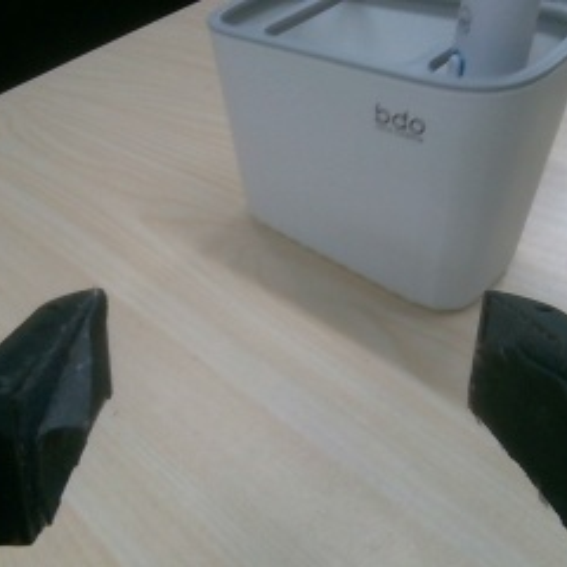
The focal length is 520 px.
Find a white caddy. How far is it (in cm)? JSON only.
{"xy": [386, 166], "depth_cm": 19.9}
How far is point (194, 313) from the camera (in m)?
0.263
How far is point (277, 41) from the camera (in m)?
0.200
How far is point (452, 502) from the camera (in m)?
0.183
